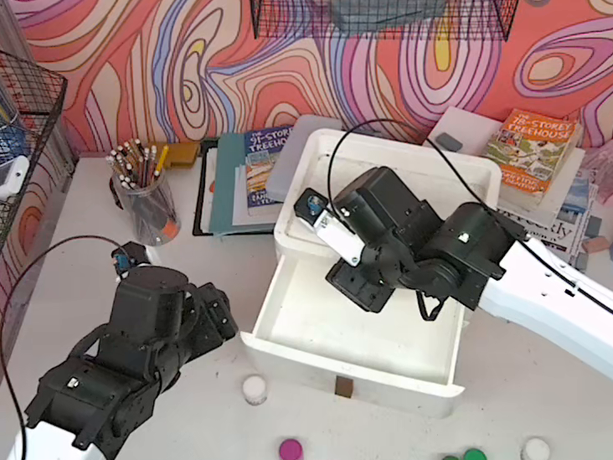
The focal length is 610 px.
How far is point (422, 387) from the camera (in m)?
0.693
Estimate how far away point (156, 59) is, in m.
1.098
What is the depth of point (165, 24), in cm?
104.7
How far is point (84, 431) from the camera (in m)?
0.484
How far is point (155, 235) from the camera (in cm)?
107.9
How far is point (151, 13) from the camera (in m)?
1.032
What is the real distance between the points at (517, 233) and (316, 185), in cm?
38.5
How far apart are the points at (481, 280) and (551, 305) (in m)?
0.057
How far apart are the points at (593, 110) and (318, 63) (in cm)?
54.5
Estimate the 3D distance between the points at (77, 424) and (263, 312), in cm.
29.4
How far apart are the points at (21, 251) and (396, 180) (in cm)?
80.7
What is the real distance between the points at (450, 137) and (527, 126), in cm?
13.6
